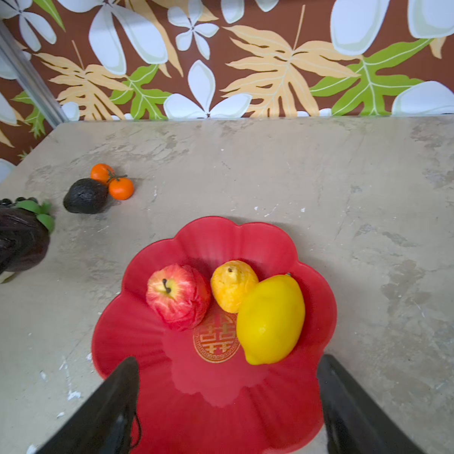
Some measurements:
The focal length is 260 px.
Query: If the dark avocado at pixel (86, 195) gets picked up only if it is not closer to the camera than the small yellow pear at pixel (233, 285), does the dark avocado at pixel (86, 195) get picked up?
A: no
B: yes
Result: B
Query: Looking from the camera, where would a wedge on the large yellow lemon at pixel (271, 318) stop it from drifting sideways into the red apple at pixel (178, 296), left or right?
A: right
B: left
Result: B
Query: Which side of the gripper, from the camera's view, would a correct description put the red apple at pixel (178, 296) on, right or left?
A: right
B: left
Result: B
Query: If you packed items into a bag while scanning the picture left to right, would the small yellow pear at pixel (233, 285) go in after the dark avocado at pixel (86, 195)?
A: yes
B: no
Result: A
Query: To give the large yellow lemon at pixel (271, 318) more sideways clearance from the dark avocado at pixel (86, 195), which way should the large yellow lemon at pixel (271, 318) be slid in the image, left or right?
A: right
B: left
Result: A
